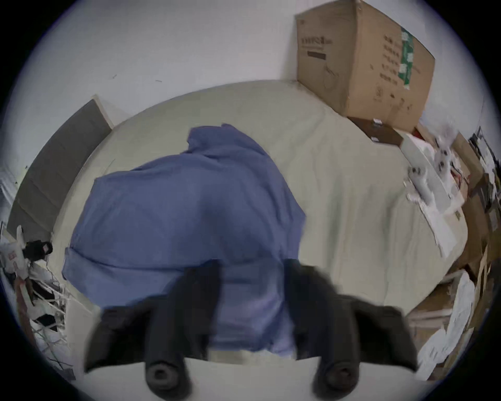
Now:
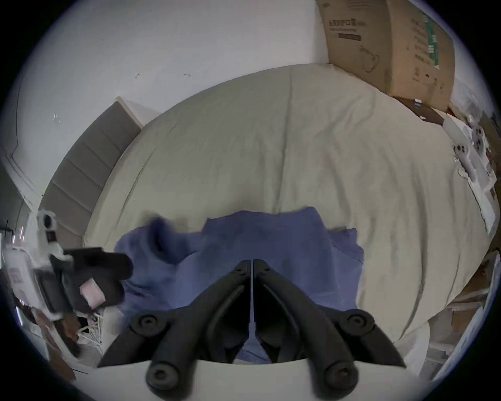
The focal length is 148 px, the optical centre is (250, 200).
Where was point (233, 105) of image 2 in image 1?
[187, 119]
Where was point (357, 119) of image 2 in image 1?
[290, 139]
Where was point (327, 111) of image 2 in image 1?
[263, 130]
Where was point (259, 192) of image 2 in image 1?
hidden
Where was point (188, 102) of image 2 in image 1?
[155, 108]
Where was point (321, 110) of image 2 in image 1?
[258, 130]
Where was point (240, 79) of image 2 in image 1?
[206, 89]
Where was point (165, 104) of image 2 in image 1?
[136, 107]
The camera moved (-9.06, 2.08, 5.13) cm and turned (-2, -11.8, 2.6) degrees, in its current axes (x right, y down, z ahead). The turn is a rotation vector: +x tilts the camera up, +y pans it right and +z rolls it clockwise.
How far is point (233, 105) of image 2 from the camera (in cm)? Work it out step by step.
Match in image 1: (187, 119)
Lens distortion: too large to triangulate
Estimated depth ≈ 45.0 cm
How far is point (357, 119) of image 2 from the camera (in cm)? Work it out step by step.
Match in image 1: (290, 139)
Lens distortion: too large to triangulate
Estimated depth ≈ 25.0 cm
